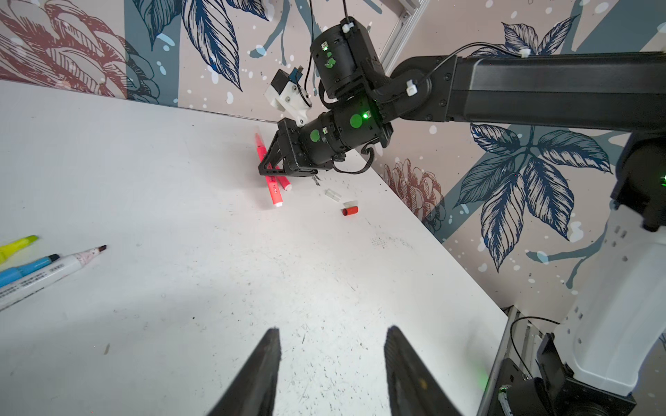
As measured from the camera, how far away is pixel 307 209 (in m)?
0.47

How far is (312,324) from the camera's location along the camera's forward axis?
313 mm

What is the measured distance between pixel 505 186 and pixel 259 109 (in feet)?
2.22

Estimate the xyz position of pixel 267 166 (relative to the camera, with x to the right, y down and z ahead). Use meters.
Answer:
(-0.104, -0.056, 0.382)

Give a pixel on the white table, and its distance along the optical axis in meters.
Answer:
(180, 180), 0.370 meters

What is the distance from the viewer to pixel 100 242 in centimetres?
25.9

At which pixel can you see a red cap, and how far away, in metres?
(350, 210), 0.525 metres

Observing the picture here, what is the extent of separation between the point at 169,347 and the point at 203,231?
0.14 meters

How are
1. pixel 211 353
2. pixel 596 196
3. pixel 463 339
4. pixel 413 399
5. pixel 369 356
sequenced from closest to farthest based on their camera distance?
pixel 413 399
pixel 211 353
pixel 369 356
pixel 463 339
pixel 596 196

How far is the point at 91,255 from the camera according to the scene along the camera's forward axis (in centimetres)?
24.1

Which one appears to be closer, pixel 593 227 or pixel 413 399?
pixel 413 399

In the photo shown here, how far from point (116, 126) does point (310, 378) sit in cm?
46.1

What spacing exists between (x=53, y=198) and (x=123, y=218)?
68mm

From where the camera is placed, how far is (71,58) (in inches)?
15.55

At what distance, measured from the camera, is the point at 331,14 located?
60.5 cm

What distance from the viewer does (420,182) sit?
29.45 inches

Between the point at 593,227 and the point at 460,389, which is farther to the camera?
the point at 593,227

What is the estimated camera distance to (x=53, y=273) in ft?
0.70

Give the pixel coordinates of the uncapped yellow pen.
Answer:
[17, 244]

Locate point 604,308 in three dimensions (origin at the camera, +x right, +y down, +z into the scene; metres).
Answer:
(0.284, 0.103, 0.244)
